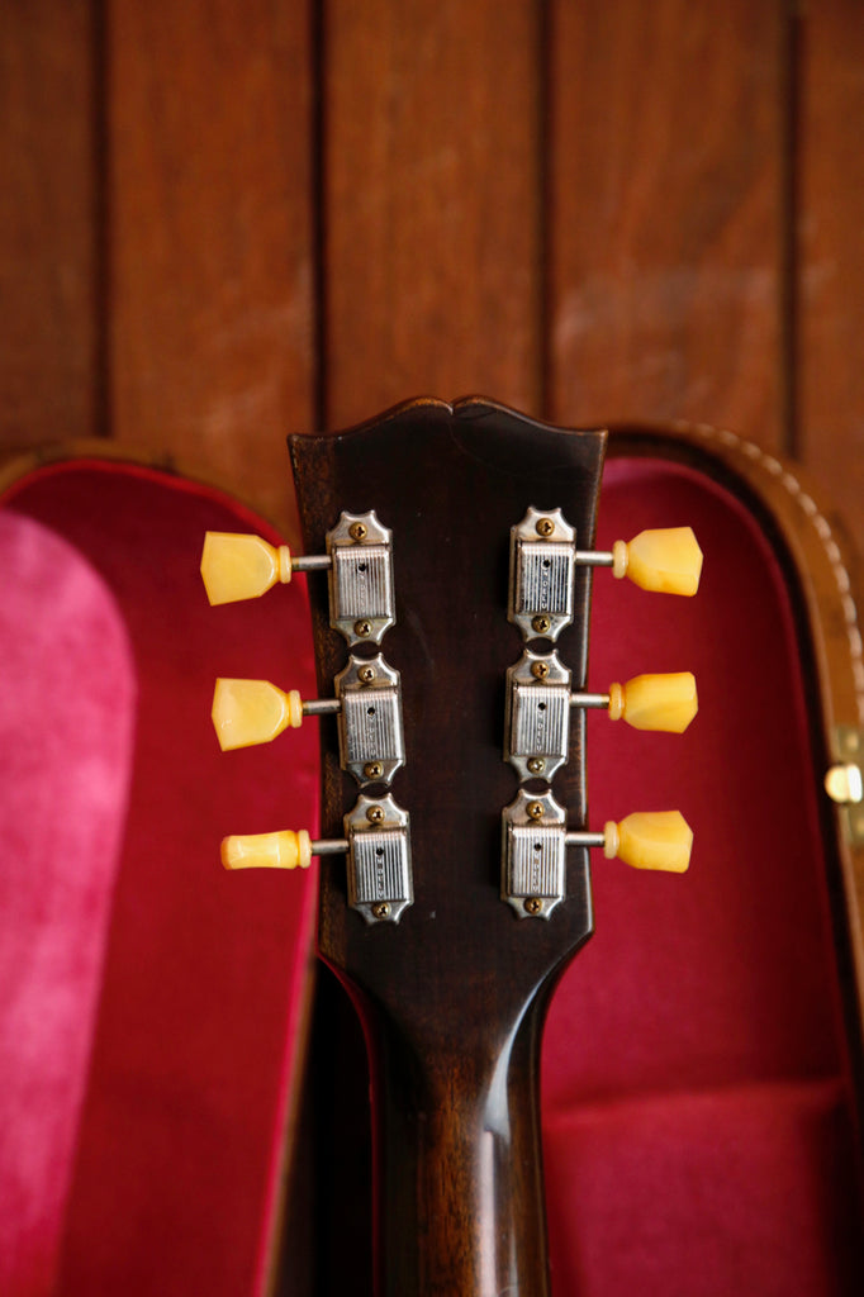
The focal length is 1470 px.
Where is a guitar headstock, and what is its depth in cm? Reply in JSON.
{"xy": [456, 706], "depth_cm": 38.6}
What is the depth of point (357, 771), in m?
0.382
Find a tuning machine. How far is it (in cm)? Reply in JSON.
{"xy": [552, 841], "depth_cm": 38.3}
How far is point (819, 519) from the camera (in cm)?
44.7
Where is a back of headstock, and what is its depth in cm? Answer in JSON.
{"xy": [447, 698], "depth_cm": 38.6}
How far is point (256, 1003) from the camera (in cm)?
48.4
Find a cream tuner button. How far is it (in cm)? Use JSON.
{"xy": [660, 560], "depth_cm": 37.8}
